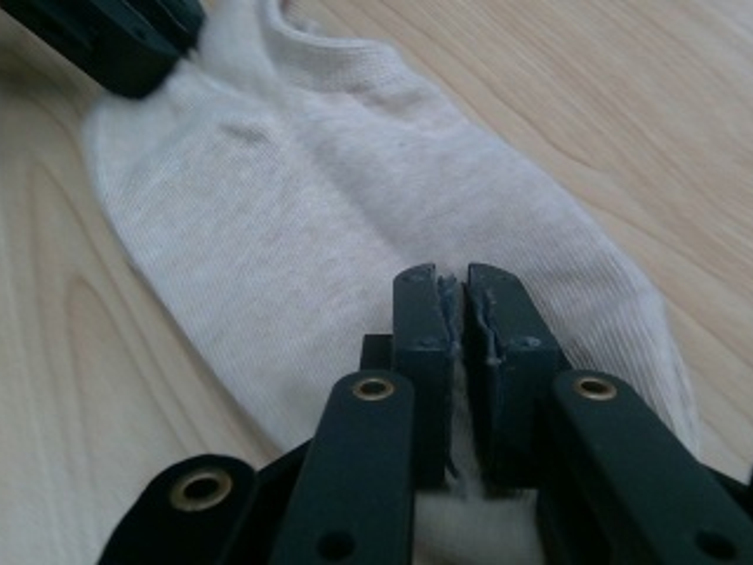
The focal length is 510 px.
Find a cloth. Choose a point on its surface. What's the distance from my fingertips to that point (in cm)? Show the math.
Where the fingertips would meet: pixel (451, 312), depth ≈ 11.2 cm
Cloth: pixel (300, 175), depth ≈ 12.5 cm
Forward = object depth - fingertip depth = 12.5 - 11.2 = 1.3 cm
Right of the fingertips ≈ -3.6 cm
Down from the fingertips ≈ -3.3 cm
Straight-line distance = √(forward² + right² + down²) = √(1.3² + (-3.6)² + (-3.3)²) = 5.1 cm
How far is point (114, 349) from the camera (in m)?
0.121
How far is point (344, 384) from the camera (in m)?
0.069
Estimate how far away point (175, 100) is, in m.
0.150
